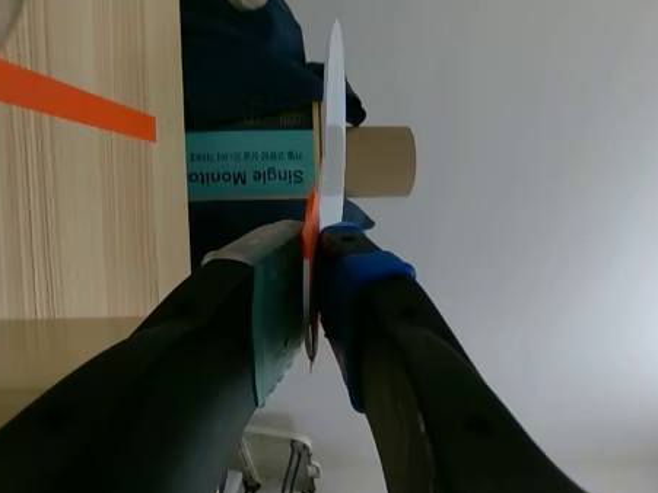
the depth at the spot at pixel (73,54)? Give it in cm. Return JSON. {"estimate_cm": 32.7}
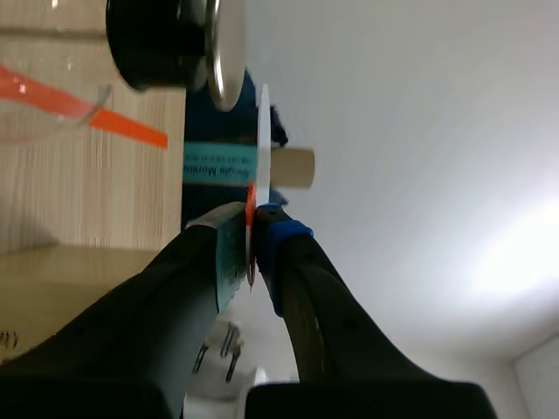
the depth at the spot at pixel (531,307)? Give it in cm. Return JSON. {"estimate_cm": 169.4}
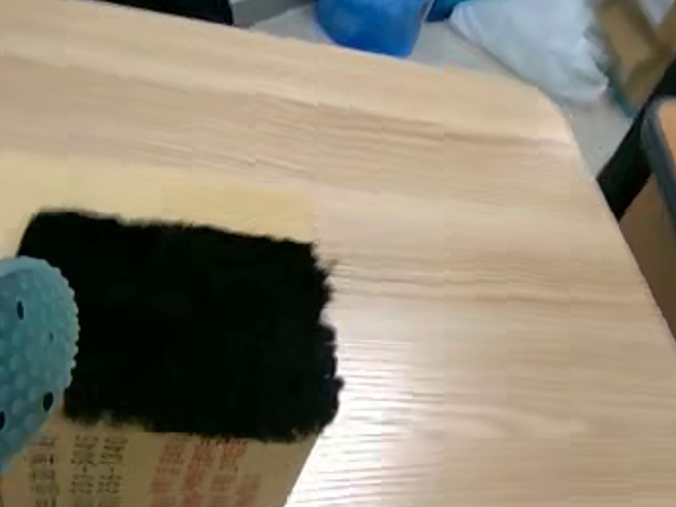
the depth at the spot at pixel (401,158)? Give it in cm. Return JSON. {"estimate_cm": 50.0}
